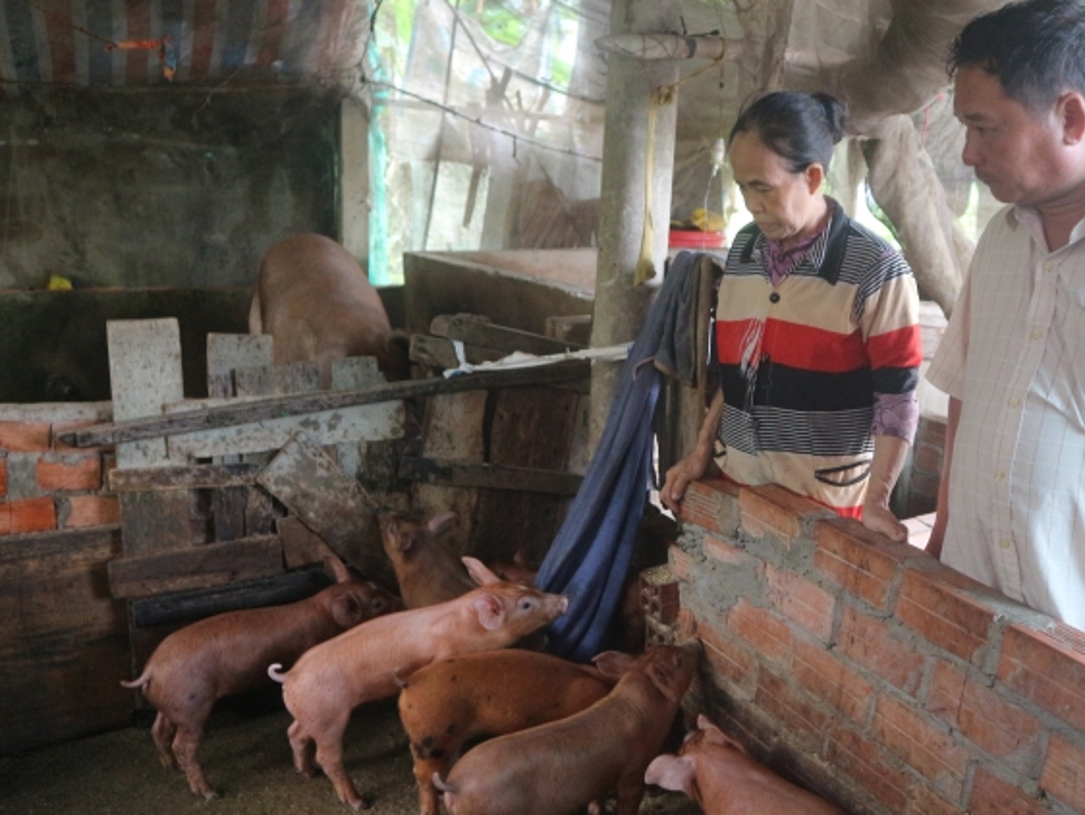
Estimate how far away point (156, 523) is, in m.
3.68
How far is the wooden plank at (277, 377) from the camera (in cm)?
390.2
